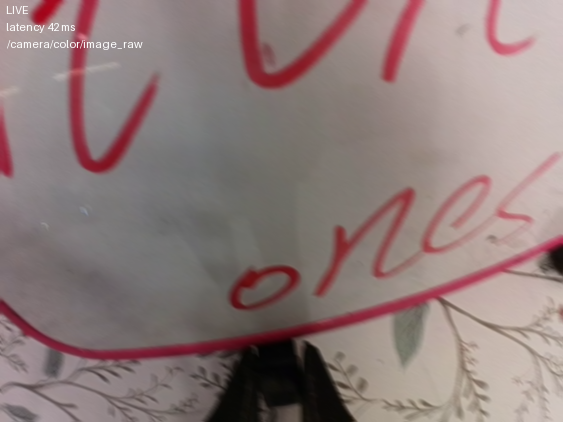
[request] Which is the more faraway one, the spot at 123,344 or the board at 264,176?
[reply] spot at 123,344
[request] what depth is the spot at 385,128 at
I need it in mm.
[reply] 47
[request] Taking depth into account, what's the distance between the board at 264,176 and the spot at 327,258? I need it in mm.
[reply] 28
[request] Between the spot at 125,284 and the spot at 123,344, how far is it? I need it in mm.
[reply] 35
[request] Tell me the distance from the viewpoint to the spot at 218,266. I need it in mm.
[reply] 62
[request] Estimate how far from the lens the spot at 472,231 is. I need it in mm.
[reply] 72
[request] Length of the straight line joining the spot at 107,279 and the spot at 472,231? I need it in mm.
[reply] 94
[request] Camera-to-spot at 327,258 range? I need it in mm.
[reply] 67
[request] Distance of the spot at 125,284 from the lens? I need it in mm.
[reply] 61
